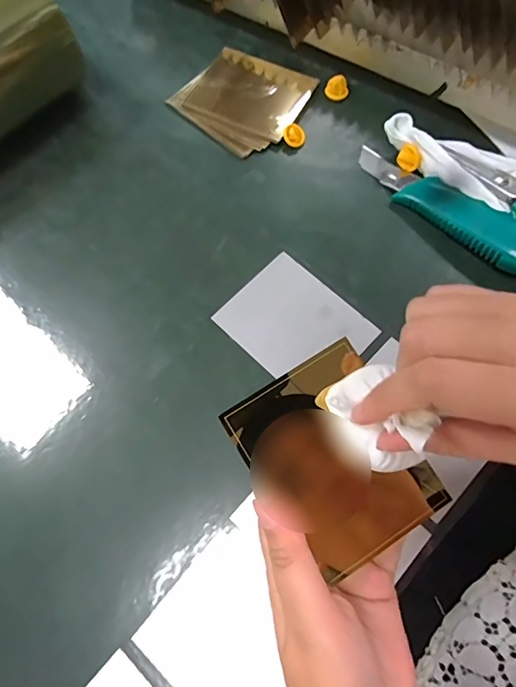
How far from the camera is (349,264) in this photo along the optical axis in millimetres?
343

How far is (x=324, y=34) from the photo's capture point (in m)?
0.387

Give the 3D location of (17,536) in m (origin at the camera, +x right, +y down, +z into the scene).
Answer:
(-0.153, 0.123, 0.283)

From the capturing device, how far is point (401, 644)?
21.9cm

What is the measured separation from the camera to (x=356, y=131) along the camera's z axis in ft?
1.285

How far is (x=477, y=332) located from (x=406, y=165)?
0.764 ft

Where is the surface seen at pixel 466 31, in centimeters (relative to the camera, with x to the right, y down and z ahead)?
(16.3, -24.3, 34.4)

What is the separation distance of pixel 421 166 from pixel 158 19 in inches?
11.88

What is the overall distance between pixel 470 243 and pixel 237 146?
0.208 meters

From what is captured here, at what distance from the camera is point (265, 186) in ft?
1.213

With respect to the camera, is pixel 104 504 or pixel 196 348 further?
pixel 196 348

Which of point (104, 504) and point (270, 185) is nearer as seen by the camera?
point (104, 504)

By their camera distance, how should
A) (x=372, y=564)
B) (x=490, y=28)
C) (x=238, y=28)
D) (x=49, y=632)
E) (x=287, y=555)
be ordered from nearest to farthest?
(x=287, y=555), (x=372, y=564), (x=49, y=632), (x=490, y=28), (x=238, y=28)

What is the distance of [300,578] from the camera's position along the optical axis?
19.9 cm

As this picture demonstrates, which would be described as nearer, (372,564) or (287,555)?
(287,555)

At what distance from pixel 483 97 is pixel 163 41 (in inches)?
11.63

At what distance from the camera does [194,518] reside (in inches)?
11.39

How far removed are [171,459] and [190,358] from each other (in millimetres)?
73

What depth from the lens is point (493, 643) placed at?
1.020 feet

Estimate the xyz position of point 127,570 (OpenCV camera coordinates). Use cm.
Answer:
(-8.2, 14.2, 27.7)

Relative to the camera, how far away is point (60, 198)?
370 mm

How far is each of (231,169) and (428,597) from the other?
39.1 centimetres

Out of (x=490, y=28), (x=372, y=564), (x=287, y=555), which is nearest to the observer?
(x=287, y=555)
